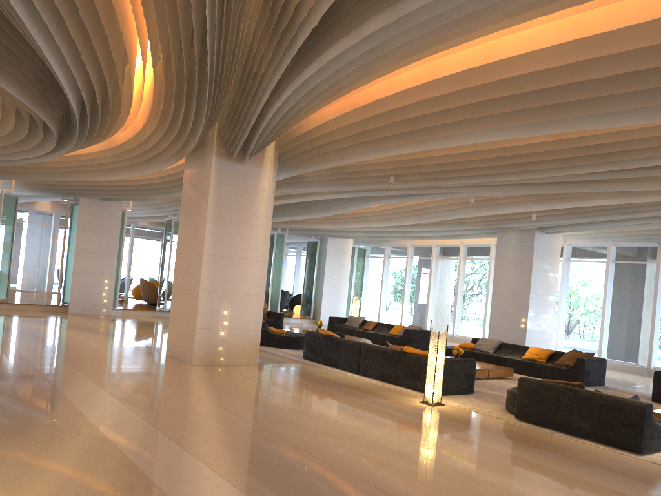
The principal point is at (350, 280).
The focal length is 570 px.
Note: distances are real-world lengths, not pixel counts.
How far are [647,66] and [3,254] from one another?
17.3 meters

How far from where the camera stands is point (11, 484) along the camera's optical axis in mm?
3853

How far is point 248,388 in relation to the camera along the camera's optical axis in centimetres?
804

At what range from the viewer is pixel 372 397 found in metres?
8.25

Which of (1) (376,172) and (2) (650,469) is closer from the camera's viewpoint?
(2) (650,469)

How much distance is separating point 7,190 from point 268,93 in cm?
1376

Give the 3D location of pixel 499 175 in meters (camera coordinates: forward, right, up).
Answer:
(9.27, 2.42, 1.70)

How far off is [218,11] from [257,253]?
557 centimetres

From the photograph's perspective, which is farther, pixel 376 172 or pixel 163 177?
pixel 163 177

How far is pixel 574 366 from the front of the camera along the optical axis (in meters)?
11.5

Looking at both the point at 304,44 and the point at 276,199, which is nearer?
the point at 304,44

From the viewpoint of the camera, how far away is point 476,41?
18.3 feet

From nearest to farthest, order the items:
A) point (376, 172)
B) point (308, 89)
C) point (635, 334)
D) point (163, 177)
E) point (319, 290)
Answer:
point (308, 89) → point (376, 172) → point (163, 177) → point (635, 334) → point (319, 290)

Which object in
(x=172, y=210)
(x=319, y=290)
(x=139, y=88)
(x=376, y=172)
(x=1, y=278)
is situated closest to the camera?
(x=139, y=88)

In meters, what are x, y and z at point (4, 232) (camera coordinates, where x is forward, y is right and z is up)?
(16.69, -10.07, 1.41)

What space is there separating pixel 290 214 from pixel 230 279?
26.3ft

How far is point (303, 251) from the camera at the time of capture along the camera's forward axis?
95.8 feet

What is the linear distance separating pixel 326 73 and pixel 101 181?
12295 mm

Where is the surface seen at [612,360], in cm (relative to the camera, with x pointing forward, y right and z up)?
(1595, 732, -222)

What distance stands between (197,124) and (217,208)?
1575 millimetres

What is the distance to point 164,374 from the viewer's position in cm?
848

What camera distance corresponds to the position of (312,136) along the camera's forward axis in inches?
355

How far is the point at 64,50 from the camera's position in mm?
5736
